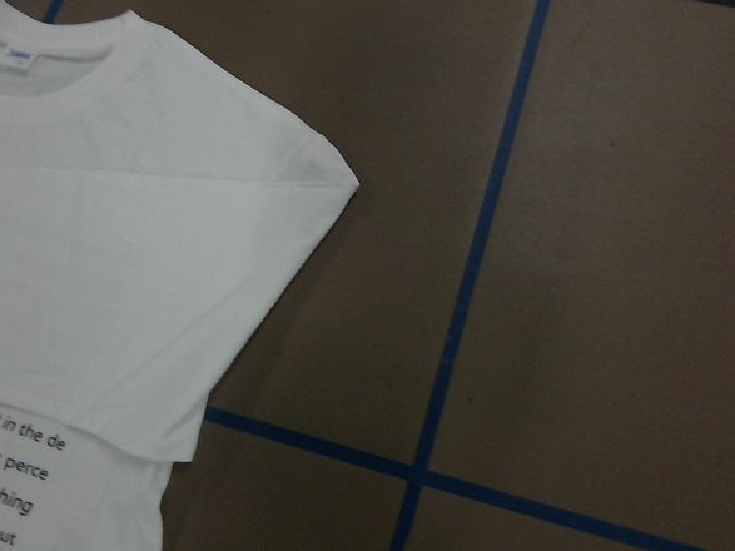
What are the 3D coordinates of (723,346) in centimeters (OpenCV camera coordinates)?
(23.7, 4.7, 38.9)

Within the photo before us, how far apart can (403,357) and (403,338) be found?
0.01 meters

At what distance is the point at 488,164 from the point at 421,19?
136 mm

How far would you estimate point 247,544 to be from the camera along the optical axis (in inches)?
14.90

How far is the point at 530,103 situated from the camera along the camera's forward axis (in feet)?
1.44

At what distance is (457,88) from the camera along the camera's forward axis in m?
0.45

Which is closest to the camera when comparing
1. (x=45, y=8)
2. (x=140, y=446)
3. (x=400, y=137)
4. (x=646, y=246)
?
(x=140, y=446)

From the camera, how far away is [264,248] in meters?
0.42

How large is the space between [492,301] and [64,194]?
0.34 m

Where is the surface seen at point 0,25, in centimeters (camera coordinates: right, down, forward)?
(-31.5, -21.4, 48.7)

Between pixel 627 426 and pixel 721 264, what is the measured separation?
13.1cm

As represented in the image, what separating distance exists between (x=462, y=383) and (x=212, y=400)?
17.3cm

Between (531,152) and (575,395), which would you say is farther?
(531,152)

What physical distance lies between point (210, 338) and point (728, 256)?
1.191ft

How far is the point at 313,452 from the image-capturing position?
1.279 feet

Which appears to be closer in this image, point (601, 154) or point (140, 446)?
point (140, 446)

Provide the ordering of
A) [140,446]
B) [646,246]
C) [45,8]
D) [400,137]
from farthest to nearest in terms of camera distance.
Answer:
[45,8], [400,137], [646,246], [140,446]

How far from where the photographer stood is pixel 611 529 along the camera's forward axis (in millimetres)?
368

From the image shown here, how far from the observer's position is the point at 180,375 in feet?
1.30

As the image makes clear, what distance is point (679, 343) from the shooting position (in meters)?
0.39

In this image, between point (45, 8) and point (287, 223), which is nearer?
point (287, 223)

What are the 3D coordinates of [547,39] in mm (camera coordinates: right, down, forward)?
(141, -184, 452)

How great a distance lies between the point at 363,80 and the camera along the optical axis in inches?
17.85
